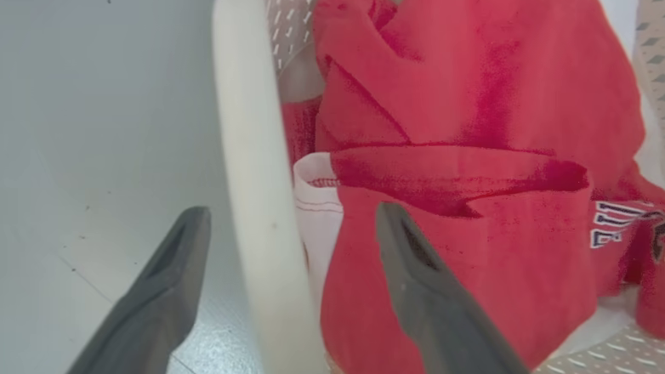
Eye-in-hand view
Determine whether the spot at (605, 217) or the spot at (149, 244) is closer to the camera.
the spot at (605, 217)
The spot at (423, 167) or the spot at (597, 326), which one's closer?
the spot at (423, 167)
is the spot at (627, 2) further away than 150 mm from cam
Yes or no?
yes
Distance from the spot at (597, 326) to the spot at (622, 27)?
about 142 mm
